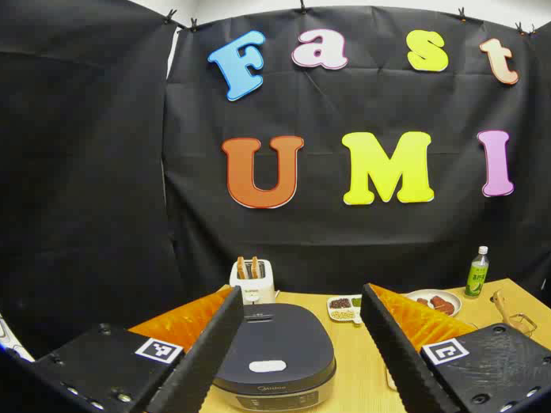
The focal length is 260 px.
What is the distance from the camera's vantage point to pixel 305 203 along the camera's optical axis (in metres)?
0.931

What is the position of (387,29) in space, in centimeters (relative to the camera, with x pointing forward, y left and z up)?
(72.4, -44.6, 84.1)

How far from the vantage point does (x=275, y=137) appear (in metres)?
0.933

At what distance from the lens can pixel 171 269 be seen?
1015 millimetres

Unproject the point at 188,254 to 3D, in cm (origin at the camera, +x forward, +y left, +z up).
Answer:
(105.3, 39.1, -24.6)

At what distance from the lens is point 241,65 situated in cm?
90.5

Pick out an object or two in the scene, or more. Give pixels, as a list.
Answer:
- light wooden table [361,383]

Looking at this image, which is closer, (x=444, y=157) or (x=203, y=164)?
(x=444, y=157)

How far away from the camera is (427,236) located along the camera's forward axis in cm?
82.2

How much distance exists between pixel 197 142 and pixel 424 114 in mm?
925

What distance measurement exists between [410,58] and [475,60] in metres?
0.326

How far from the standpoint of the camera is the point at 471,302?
0.582 meters

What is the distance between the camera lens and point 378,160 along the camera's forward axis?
856mm

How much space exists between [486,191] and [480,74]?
57.5 cm

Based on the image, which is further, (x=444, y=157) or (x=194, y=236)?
(x=194, y=236)

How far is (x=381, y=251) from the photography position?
34.46 inches

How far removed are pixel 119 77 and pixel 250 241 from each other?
0.912m
